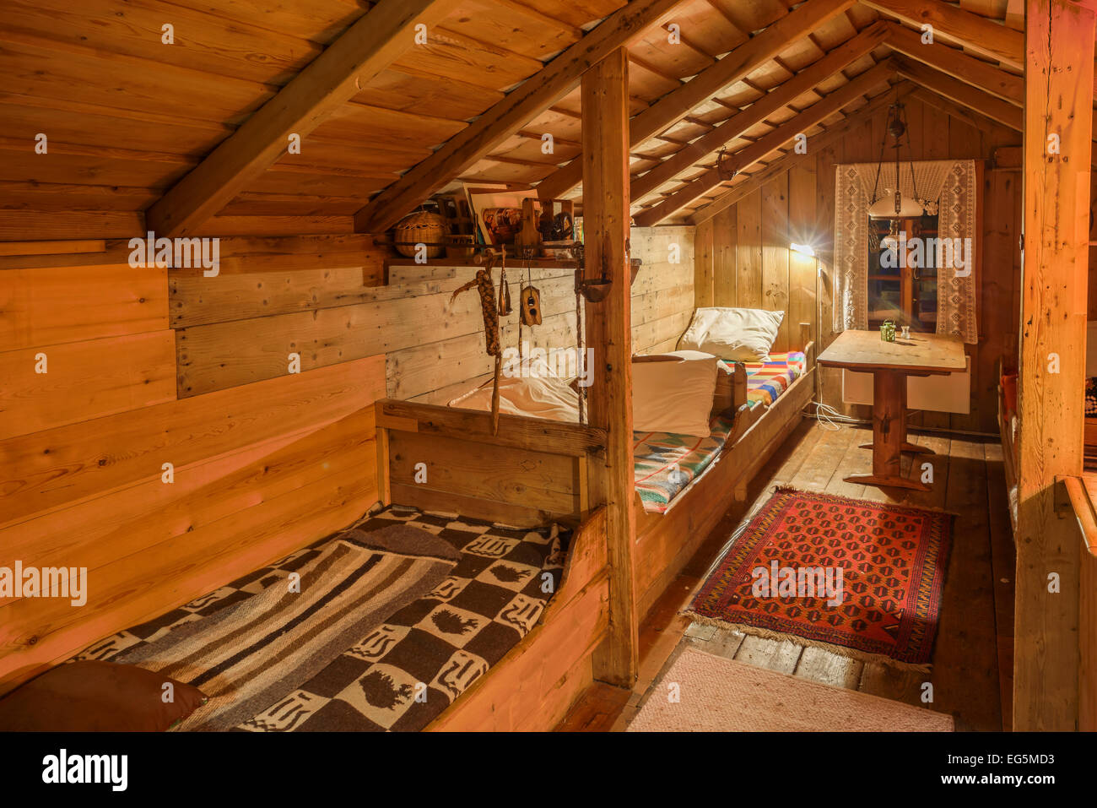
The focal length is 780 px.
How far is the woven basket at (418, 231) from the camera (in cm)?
299.0
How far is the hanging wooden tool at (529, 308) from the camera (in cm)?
271.5
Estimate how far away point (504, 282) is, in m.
2.758
